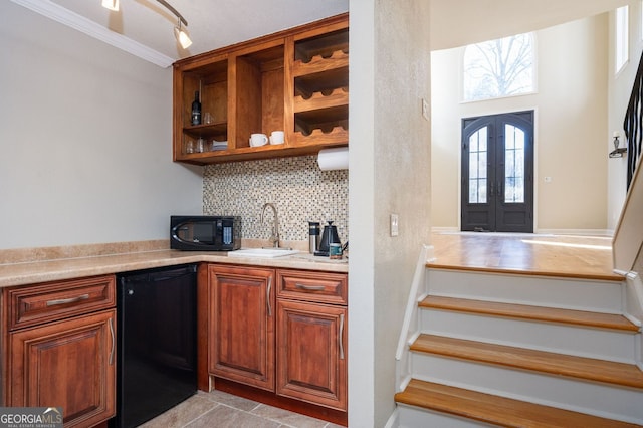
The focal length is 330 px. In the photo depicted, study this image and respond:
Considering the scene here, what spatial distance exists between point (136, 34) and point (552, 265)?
343 cm

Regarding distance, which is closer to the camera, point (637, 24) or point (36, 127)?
point (36, 127)

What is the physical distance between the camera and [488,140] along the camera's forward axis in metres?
7.34

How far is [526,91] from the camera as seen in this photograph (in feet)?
23.1

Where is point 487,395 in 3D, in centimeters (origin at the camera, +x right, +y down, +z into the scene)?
(90, 98, 181)

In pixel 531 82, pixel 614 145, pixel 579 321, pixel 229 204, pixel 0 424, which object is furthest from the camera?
pixel 531 82

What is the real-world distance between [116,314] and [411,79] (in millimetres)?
2200

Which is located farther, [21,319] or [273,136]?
[273,136]

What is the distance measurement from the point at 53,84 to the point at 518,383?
10.6 ft

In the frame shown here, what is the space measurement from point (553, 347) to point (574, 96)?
683 centimetres

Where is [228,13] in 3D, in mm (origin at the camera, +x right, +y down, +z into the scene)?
(-608, -1312, 2176)

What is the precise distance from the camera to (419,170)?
230 cm

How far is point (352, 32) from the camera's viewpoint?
5.24 feet

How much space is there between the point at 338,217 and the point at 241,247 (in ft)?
3.10

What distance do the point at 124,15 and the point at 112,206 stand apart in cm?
128

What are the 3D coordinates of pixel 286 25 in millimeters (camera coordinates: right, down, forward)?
(-244, -1327, 2342)

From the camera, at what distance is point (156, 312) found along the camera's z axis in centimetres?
200

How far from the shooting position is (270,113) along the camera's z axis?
282 centimetres

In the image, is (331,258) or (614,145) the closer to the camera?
(331,258)

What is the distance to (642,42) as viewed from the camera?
4.59 m

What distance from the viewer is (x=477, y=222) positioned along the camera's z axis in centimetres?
747

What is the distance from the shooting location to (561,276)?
206 centimetres

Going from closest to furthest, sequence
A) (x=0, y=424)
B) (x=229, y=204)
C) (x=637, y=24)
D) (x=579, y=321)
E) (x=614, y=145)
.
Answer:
(x=0, y=424)
(x=579, y=321)
(x=229, y=204)
(x=637, y=24)
(x=614, y=145)
